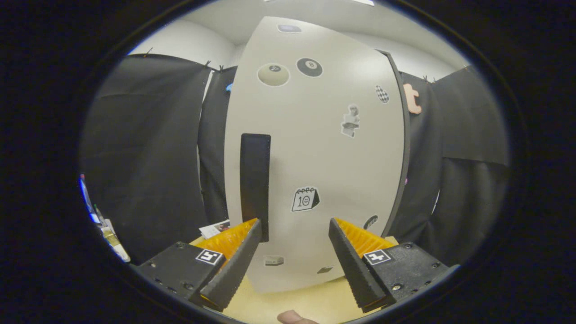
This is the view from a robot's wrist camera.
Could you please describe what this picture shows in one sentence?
A fisheye view shows a gripper with two black and orange fingers in front of a large pale board decorated with stickers or pictures, with black curtains on either side.
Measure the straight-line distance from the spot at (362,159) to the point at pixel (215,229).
71.2 centimeters
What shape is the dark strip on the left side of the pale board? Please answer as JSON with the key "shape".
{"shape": "rectangle"}
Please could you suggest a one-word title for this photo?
Gripper
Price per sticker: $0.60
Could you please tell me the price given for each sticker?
The price given is $0.60 per sticker.
